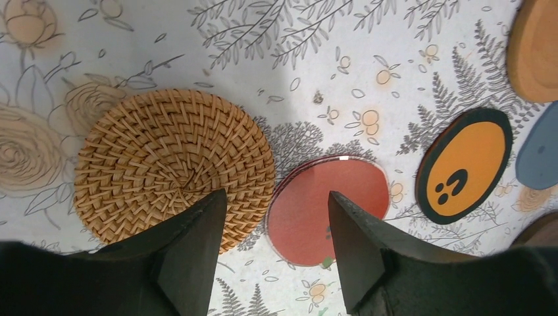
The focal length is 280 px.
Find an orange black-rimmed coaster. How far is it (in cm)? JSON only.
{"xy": [462, 168], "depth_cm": 20.4}
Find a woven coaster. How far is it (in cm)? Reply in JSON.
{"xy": [177, 146], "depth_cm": 13.8}
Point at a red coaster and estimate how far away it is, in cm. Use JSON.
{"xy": [341, 174], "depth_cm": 17.6}
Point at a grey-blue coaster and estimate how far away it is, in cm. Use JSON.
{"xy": [537, 156], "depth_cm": 22.5}
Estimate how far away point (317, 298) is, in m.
0.21
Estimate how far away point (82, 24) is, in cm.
11.3
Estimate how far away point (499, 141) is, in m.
0.20
